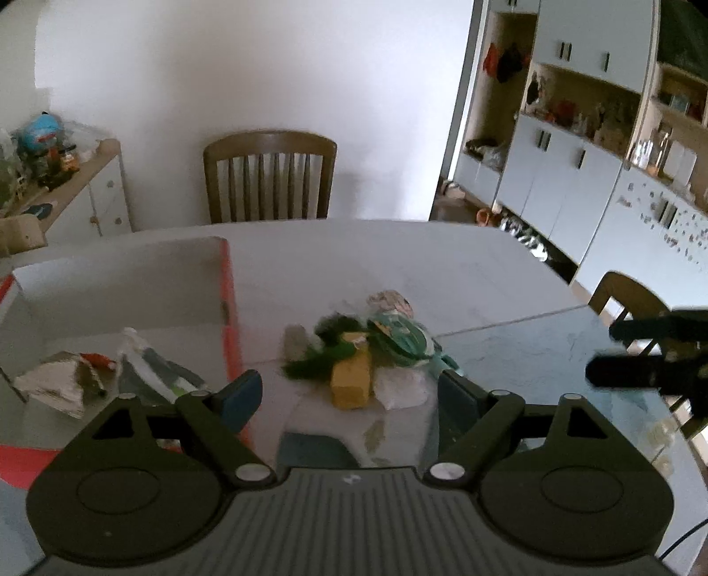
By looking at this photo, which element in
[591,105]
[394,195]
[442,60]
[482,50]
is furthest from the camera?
[482,50]

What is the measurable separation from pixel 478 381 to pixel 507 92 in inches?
122.75

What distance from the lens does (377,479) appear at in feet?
0.189

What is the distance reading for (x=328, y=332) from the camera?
327 mm

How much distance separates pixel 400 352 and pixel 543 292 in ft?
1.205

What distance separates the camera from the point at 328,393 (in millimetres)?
312

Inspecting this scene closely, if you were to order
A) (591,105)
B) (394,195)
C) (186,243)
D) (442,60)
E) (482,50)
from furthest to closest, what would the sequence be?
1. (482,50)
2. (591,105)
3. (394,195)
4. (442,60)
5. (186,243)

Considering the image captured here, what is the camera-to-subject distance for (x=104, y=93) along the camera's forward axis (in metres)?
0.710

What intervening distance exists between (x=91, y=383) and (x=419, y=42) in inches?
52.66

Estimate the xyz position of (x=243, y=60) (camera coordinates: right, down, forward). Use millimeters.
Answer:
(-350, -763, 834)

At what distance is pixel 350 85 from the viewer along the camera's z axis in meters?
1.002

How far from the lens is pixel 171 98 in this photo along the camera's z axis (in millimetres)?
829

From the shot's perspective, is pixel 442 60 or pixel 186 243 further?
pixel 442 60

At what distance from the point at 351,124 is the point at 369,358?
1.048m

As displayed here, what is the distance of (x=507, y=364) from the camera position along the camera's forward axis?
365 millimetres

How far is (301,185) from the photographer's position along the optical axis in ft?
3.709

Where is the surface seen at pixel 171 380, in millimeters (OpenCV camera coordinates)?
(-137, 65, 220)

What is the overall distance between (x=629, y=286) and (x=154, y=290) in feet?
2.875

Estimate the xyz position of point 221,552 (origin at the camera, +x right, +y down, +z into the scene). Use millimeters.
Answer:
(-20, 39, 36)

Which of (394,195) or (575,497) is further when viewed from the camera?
(394,195)

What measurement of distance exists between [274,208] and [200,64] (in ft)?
1.967

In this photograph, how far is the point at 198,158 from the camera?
1.003 m

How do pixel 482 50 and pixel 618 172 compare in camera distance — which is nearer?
pixel 618 172
